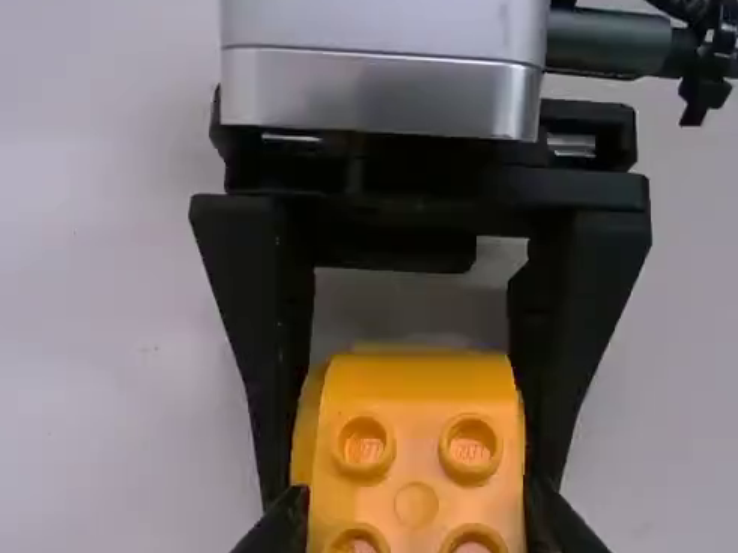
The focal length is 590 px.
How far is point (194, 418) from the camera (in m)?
0.17
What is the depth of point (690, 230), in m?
0.23
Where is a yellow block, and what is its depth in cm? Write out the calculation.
Position in the image: (411, 438)
Opposite edges: (309, 506), (521, 500)
Span in pixels = √((521 - 309)² + (506 - 500)²) = 212 px
Real span ≈ 3.1 cm
Depth = focal length × real span / span in pixels = 590 × 3.1 / 212 = 8.6 cm
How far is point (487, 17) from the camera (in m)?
0.09
